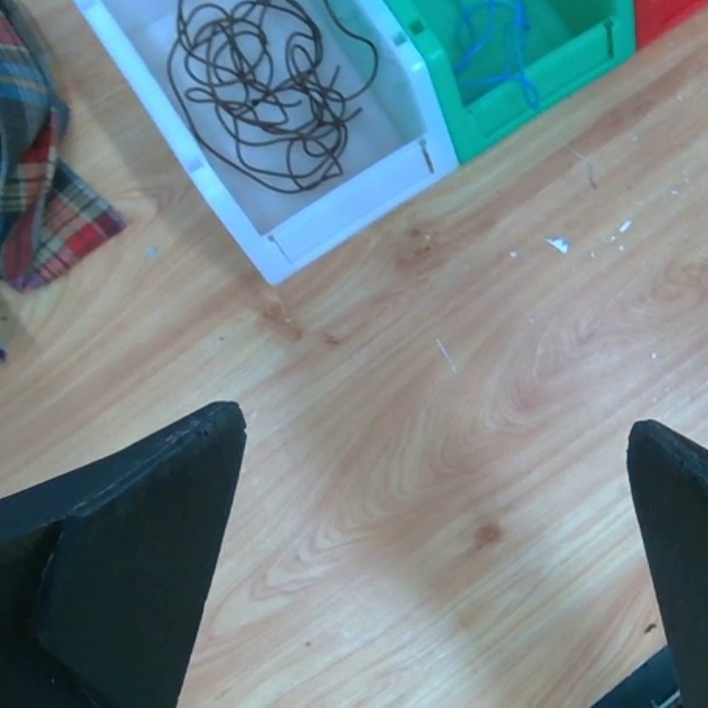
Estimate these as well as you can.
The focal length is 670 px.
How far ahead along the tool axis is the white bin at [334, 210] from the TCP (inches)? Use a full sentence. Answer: For the fingertips to be even with the white bin at [334, 210], the arm must advance 7.5 inches.
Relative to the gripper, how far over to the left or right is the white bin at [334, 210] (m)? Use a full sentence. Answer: Compared with the fingertips, the white bin at [334, 210] sits off to the side by 0.055 metres left.
